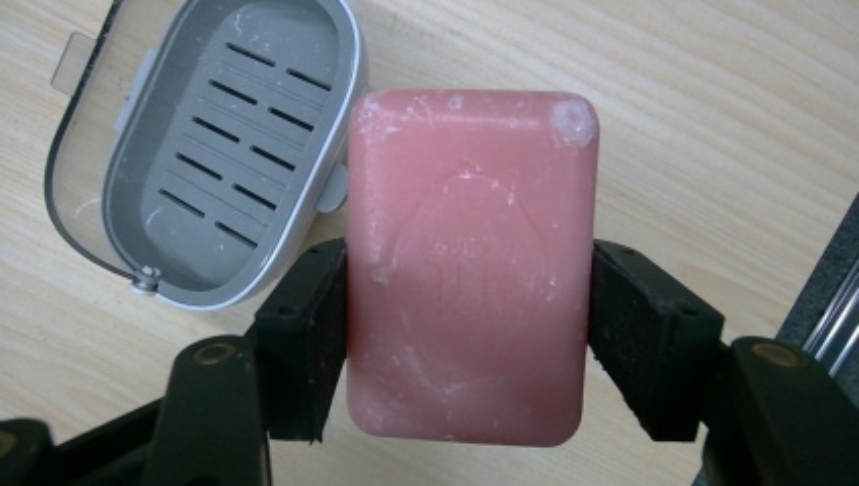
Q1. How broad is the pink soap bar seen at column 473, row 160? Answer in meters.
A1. 0.046 m

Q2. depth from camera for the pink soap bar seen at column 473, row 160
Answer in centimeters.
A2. 8.2 cm

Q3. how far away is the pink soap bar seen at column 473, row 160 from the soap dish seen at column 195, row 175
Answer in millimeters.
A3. 141 mm

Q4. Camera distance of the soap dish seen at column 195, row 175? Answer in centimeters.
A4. 17.8 cm

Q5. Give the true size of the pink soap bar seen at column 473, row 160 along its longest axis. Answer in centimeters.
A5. 6.7 cm

